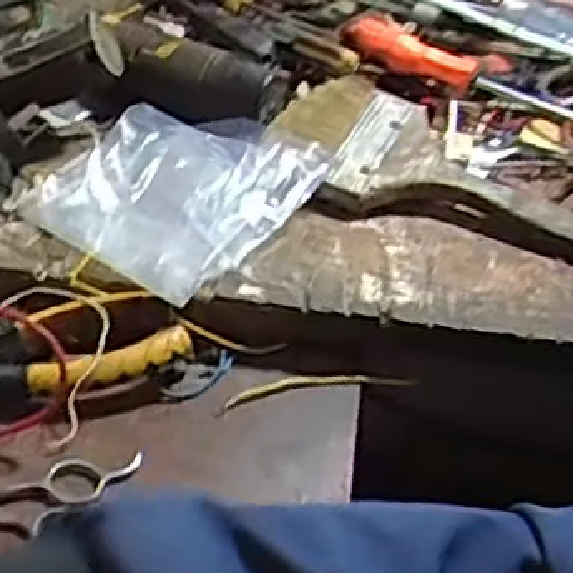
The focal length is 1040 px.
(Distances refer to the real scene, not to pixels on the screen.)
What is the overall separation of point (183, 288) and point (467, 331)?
14.6 centimetres

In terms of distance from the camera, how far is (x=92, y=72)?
60.2 centimetres

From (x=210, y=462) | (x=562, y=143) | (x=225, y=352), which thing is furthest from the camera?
(x=562, y=143)

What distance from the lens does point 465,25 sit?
78.2 centimetres

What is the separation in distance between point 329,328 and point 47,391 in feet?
0.481

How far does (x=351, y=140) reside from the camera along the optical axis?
0.617 metres

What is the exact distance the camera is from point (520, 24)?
2.485 ft

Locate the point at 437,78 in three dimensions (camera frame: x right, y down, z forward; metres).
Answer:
(0.099, -0.137, 0.696)

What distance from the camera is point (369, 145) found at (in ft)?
2.037

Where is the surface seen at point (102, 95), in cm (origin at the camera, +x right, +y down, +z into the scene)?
(-11.1, -11.5, 62.0)

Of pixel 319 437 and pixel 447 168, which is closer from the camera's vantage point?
pixel 319 437

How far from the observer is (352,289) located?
0.547m

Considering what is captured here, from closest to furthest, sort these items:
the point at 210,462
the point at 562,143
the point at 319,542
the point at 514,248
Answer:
the point at 319,542, the point at 210,462, the point at 514,248, the point at 562,143

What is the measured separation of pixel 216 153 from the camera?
58.6cm

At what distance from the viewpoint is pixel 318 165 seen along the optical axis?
598 mm

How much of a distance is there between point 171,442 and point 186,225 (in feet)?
0.404

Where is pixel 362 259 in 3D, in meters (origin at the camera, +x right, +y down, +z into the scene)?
(0.041, -0.014, 0.570)

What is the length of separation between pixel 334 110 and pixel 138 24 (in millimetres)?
169

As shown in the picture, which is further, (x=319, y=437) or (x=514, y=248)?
(x=514, y=248)

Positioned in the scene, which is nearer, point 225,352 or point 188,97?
point 225,352

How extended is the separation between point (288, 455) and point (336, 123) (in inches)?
8.80

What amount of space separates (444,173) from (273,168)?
0.107 meters

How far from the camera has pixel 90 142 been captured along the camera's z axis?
24.87 inches
